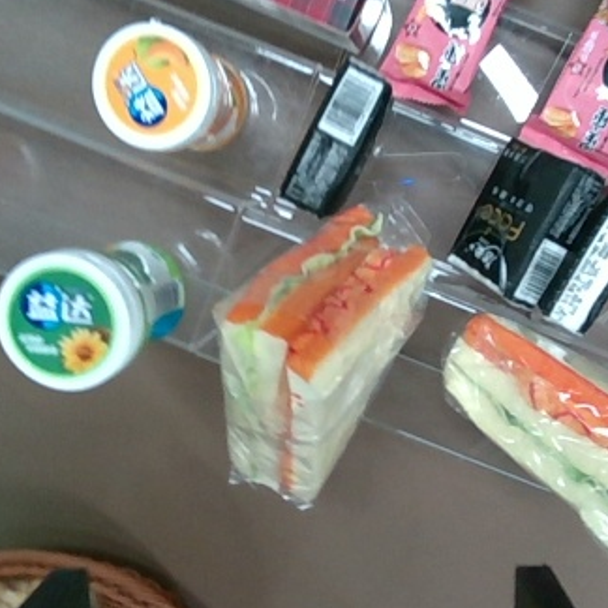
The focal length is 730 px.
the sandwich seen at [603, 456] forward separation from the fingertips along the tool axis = 133mm
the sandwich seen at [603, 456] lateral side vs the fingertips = right
